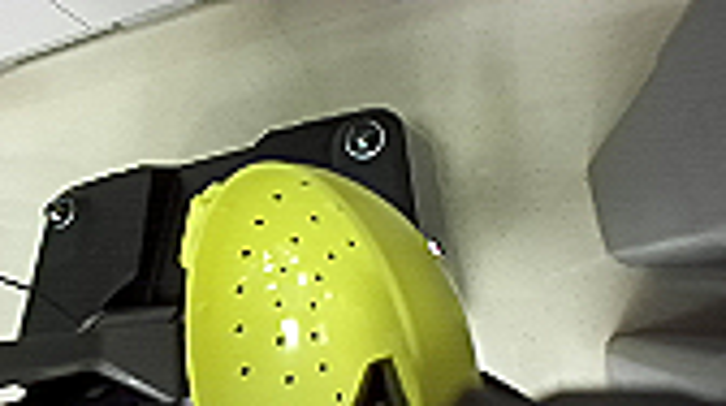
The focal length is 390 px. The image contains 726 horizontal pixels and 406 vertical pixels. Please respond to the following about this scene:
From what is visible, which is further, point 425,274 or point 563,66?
point 563,66

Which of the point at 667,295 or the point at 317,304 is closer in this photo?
the point at 317,304

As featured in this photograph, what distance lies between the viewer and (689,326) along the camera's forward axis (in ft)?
1.97

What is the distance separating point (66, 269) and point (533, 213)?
785 mm

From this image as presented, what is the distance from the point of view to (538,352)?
64.8 centimetres

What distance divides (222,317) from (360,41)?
32.42 inches

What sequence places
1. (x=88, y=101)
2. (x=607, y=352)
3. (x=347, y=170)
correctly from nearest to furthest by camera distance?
1. (x=347, y=170)
2. (x=607, y=352)
3. (x=88, y=101)

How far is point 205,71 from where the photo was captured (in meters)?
1.03

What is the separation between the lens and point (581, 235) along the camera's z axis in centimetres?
67.3

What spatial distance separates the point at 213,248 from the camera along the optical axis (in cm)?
19.8

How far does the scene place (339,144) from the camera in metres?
0.53

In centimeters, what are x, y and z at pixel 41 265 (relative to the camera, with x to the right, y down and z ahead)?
(-52.8, 10.4, 64.0)

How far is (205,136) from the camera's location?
0.97 meters

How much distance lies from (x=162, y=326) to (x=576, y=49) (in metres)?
0.83

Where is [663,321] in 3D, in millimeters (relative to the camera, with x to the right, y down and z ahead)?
(472, 187, 611)

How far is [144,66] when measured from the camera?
110.8cm

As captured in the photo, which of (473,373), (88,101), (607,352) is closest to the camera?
(473,373)

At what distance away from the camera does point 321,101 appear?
2.934 feet

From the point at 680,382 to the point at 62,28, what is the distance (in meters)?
1.45

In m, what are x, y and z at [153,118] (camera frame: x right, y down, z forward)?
(-0.560, -0.226, 1.046)

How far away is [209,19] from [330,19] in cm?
37.0

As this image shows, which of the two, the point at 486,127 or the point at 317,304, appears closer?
the point at 317,304

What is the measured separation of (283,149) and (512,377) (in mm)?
527
